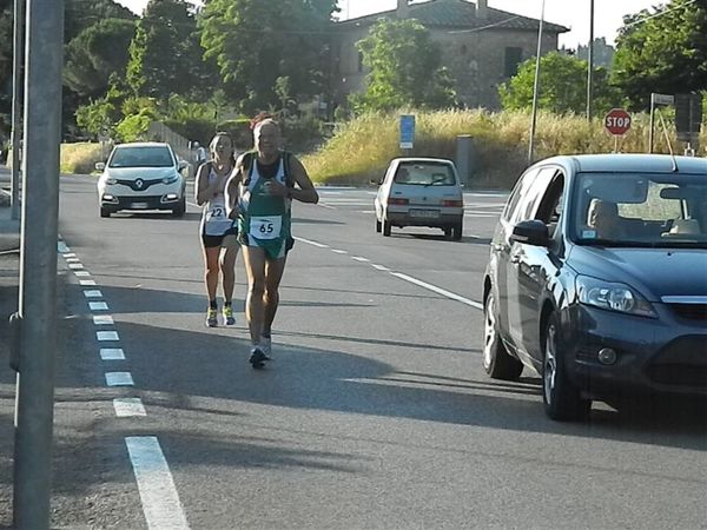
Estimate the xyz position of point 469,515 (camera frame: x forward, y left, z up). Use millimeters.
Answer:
(7020, -521, -1123)

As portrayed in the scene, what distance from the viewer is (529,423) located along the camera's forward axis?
9414mm

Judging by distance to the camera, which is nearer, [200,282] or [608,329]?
[608,329]

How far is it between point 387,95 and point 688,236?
68.2 metres

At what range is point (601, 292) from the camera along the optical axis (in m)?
9.01

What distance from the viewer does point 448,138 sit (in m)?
66.4

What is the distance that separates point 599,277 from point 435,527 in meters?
2.76

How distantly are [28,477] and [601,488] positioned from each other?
340 centimetres

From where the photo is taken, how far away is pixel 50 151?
4.90 m

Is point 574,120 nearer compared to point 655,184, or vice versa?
point 655,184

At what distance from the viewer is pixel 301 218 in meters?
37.7

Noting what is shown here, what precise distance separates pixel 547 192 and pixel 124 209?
25.7 meters

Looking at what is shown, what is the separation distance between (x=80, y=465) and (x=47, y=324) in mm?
3142

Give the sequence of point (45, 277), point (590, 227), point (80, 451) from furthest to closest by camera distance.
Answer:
point (590, 227) > point (80, 451) > point (45, 277)

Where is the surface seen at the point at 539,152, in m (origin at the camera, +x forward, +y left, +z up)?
(64.75, -7.68, 4.66)

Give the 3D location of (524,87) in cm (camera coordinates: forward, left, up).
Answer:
(7675, -841, 870)

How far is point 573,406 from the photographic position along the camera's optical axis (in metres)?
9.33

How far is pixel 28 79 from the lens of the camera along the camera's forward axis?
4.91 m

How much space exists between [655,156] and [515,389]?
189cm

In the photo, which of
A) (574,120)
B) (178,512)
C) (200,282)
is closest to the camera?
(178,512)

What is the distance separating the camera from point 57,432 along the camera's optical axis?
8883 mm

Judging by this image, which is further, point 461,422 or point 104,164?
point 104,164

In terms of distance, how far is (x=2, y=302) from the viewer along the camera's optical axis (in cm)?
1642
